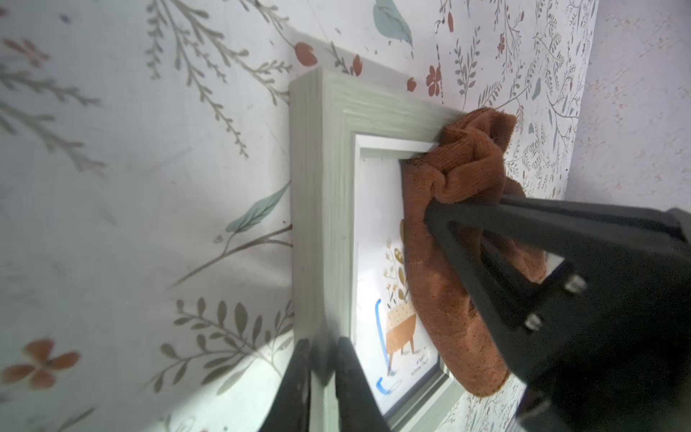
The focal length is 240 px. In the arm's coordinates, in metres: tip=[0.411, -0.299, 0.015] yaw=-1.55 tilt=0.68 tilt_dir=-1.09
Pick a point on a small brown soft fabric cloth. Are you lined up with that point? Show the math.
Small brown soft fabric cloth: pixel (459, 173)
Where the gripper would land, going straight down: (307, 327)
Offset right in the image ≈ 0.072 m
Offset up in the image ≈ 0.064 m
Image right, in the arm's axes = (cos(yaw), sin(yaw)) = (cos(-1.55), sin(-1.55)) = (0.021, -1.000)
Image up, in the arm's axes = (-sin(yaw), cos(yaw)) = (1.000, 0.021)
Move = offset right · image right + offset up · image up = 0.072 · (0.021, -1.000) + 0.064 · (1.000, 0.021) = (0.066, -0.071) m
New position = tip + move = (0.411, -0.299) + (0.066, -0.071) = (0.477, -0.370) m
Distance to move = √(0.066² + (-0.071)²) = 0.097 m
Lined up (within 0.02 m)? 0.097 ≥ 0.02, so no
